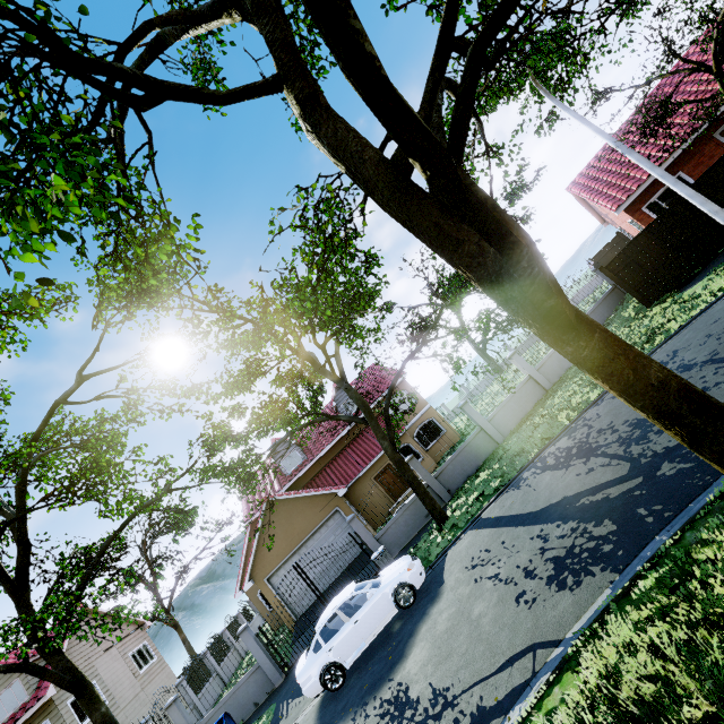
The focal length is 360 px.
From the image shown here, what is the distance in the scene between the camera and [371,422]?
14445 millimetres

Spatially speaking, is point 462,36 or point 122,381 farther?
point 122,381

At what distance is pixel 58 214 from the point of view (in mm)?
3312

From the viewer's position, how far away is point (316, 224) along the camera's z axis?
23.4ft

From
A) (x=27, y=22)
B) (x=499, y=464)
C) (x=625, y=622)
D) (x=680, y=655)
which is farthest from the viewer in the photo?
(x=499, y=464)

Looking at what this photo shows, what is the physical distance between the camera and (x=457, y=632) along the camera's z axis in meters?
7.38

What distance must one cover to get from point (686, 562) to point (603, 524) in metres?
1.87

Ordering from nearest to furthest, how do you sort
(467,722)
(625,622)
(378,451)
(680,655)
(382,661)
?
(680,655) < (625,622) < (467,722) < (382,661) < (378,451)

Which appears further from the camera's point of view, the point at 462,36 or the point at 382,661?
the point at 382,661

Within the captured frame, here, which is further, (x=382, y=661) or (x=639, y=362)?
(x=382, y=661)

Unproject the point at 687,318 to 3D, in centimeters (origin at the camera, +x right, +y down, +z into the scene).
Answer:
(990, -133, 1102)

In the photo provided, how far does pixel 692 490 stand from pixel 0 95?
10214 mm

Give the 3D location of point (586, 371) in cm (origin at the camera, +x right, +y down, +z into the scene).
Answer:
(218, 9, 351)

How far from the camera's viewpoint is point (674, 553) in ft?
15.7

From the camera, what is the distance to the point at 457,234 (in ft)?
11.3

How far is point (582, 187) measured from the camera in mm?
21891

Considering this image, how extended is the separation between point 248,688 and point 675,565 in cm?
1589

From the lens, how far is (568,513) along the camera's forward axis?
25.2 feet

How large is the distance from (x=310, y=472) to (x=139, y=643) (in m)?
15.3

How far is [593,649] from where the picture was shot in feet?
14.9

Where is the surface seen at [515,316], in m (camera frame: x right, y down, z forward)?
(1.52, -0.45, 3.58)

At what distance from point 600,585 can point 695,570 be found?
5.03ft

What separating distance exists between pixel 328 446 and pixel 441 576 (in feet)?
54.1
